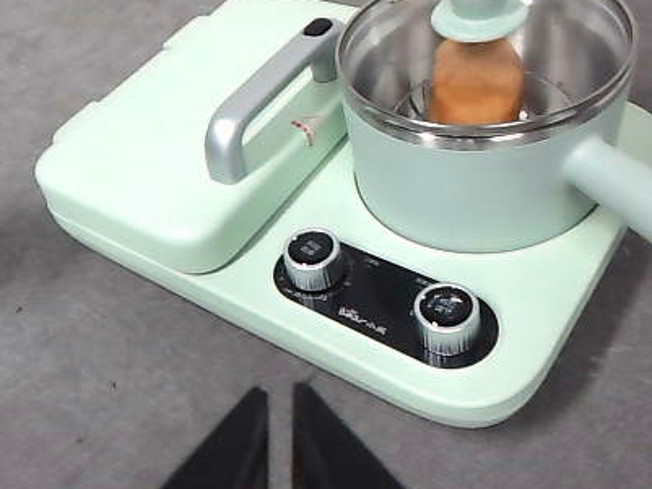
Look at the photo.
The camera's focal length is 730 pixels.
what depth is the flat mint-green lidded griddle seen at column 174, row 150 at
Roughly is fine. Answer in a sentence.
The flat mint-green lidded griddle seen at column 174, row 150 lies at roughly 472 millimetres from the camera.
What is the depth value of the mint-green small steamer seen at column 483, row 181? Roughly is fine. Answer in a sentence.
In camera coordinates, the mint-green small steamer seen at column 483, row 181 has a depth of 382 millimetres.
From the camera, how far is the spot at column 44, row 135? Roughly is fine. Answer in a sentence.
Measured from the camera, the spot at column 44, row 135 is 657 millimetres away.
